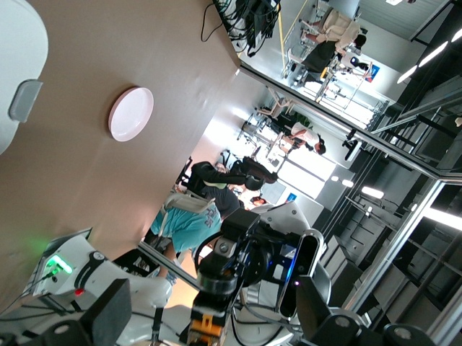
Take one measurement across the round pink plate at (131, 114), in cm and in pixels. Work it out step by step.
Physical span: about 18.5 cm
Opposite edges: (114, 139), (145, 88)
Span in the image = sqrt((145 - 114)^2 + (139 - 88)^2) = 60 px
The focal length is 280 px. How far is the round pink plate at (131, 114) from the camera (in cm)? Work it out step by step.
Depth = focal length * physical span / span in the image = 280 * 18.5 / 60 = 86.3 cm
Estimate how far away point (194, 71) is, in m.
1.124
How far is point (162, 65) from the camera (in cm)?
90.4
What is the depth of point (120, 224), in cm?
128.6
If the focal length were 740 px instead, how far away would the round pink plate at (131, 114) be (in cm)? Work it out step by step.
Depth = focal length * physical span / span in the image = 740 * 18.5 / 60 = 228.2 cm
